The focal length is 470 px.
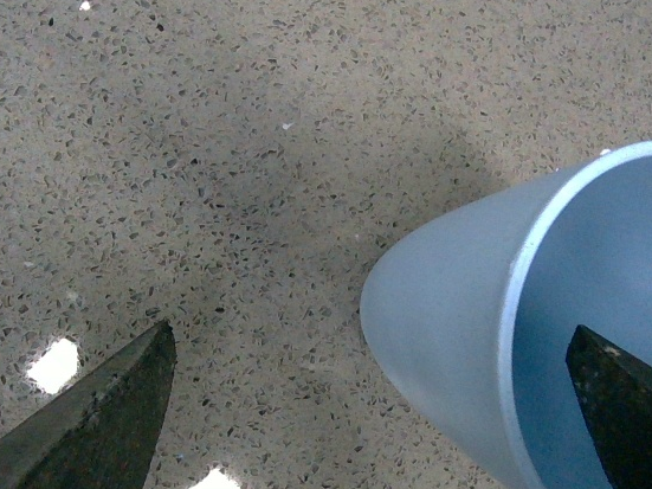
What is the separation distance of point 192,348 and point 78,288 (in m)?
0.041

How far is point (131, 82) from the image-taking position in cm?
16.1

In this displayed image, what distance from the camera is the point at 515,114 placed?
0.212 meters

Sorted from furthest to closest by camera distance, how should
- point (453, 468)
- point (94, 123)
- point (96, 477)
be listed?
point (453, 468), point (94, 123), point (96, 477)

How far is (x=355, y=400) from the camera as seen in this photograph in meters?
0.174

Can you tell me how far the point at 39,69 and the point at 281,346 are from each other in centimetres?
12.1

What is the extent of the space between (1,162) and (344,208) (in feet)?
0.375

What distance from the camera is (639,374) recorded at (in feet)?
0.269

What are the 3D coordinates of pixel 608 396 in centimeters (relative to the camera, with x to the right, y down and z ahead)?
(5.3, 2.8, 8.7)

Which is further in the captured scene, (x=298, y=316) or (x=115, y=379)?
(x=298, y=316)

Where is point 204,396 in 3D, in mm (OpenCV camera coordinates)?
(-41, 51, 158)

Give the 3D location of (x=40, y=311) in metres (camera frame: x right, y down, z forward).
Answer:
(-0.089, 0.021, 0.145)

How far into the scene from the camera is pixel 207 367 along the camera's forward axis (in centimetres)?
15.9

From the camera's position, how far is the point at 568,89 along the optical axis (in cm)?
22.4

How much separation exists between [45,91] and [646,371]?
0.178m

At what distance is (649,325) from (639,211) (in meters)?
0.034

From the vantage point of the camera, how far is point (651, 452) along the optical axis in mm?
77

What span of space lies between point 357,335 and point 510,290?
10.6 cm

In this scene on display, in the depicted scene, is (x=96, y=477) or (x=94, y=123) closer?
(x=96, y=477)

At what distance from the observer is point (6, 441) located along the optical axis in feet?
0.214

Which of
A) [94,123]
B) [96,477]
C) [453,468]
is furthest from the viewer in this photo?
[453,468]

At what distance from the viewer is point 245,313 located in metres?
0.165

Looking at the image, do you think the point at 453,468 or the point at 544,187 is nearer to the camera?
the point at 544,187
